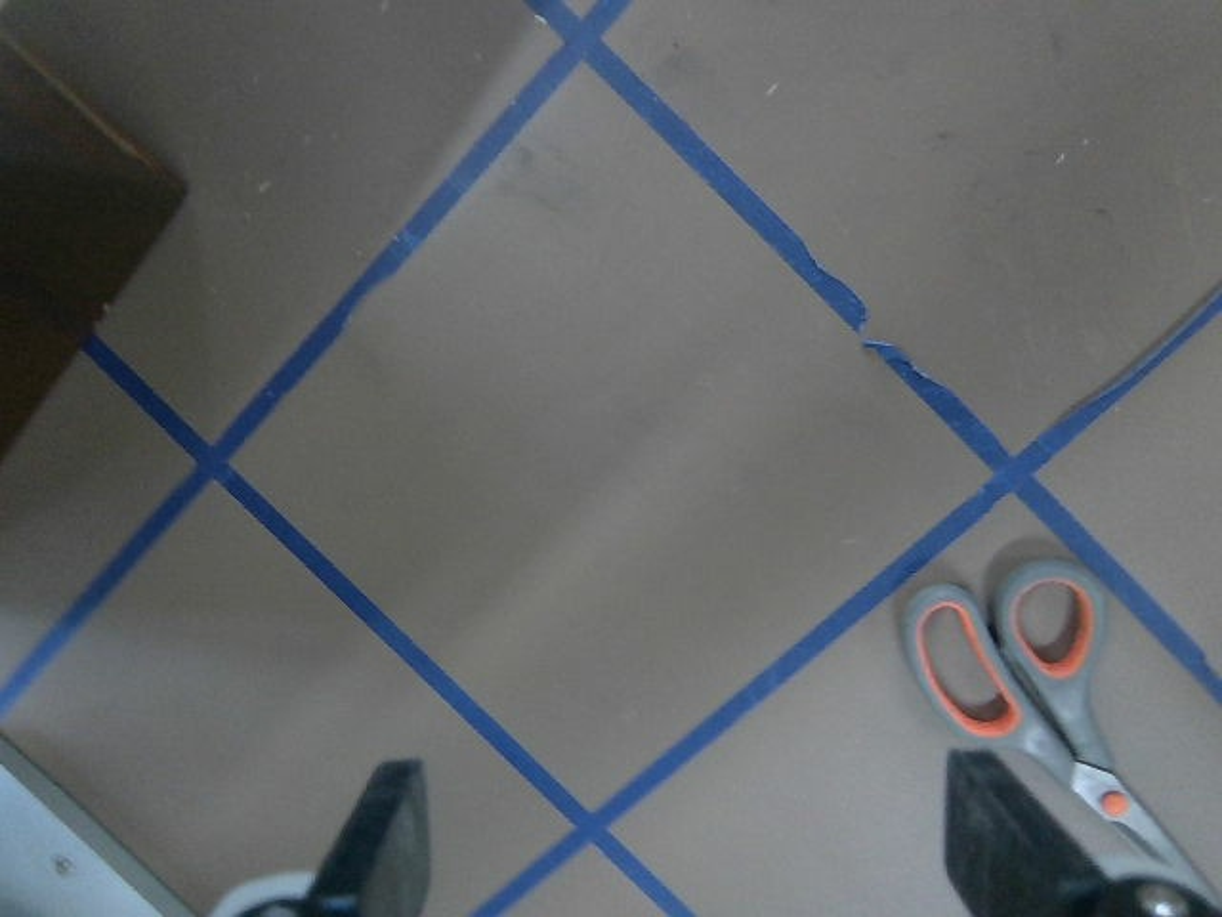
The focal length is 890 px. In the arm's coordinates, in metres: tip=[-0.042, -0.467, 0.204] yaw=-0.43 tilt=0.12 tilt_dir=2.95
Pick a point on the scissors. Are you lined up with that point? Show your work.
Scissors: pixel (1037, 715)
Spot straight below the gripper: (707, 530)
Gap right in the image ≈ 0.132 m
Gap up in the image ≈ -0.074 m
Image right, in the arm's axes = (cos(yaw), sin(yaw)) = (cos(-0.43), sin(-0.43)) = (0.909, -0.417)
Image up, in the arm's axes = (-sin(yaw), cos(yaw)) = (0.417, 0.909)
Move = gap right × image right + gap up × image up = 0.132 × (0.909, -0.417) + (-0.074) × (0.417, 0.909) = (0.089, -0.122) m
New position = tip + move = (-0.042, -0.467) + (0.089, -0.122) = (0.047, -0.589) m
Distance to move = √(0.089² + (-0.122)²) = 0.151 m
Lined up (within 0.02 m)? 0.151 ≥ 0.02, so no
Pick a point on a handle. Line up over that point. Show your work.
Handle: pixel (1058, 679)
Spot straight below the gripper: (707, 530)
Gap right in the image ≈ 0.139 m
Gap up in the image ≈ -0.057 m
Image right, in the arm's axes = (cos(yaw), sin(yaw)) = (cos(-0.43), sin(-0.43)) = (0.909, -0.417)
Image up, in the arm's axes = (-sin(yaw), cos(yaw)) = (0.417, 0.909)
Move = gap right × image right + gap up × image up = 0.139 × (0.909, -0.417) + (-0.057) × (0.417, 0.909) = (0.103, -0.110) m
New position = tip + move = (-0.042, -0.467) + (0.103, -0.110) = (0.061, -0.577) m
Distance to move = √(0.103² + (-0.110)²) = 0.151 m
Lined up before the move (within 0.02 m)? 0.151 ≥ 0.02, so no
